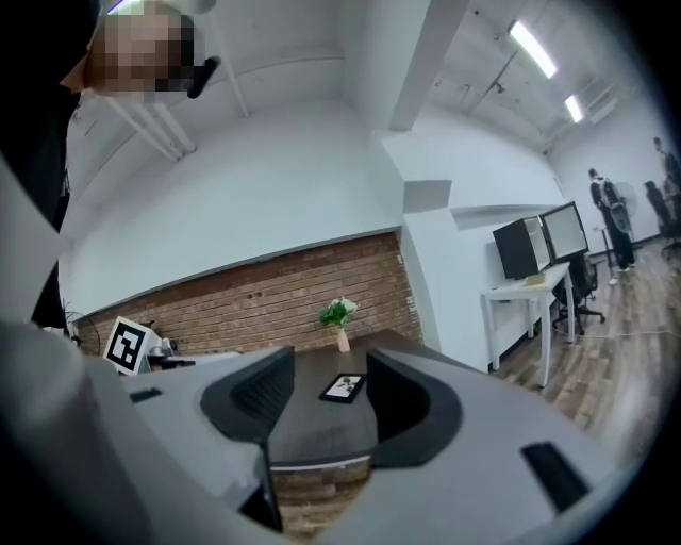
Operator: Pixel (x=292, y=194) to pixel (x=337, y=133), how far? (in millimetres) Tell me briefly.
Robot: Straight-line distance, pixel (x=292, y=194) to pixel (x=337, y=133): 749 millimetres.
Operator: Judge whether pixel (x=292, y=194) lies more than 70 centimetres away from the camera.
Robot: yes
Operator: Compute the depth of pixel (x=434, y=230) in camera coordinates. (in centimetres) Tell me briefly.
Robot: In this image, the depth of pixel (x=434, y=230) is roughly 96.8 centimetres.
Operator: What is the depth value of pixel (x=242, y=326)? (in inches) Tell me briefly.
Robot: Pixel (x=242, y=326) sits 40.0 inches from the camera.
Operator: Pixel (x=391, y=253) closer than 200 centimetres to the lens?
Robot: yes
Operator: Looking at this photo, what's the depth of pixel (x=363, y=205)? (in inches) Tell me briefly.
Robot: Looking through the camera, pixel (x=363, y=205) is about 41.0 inches away.
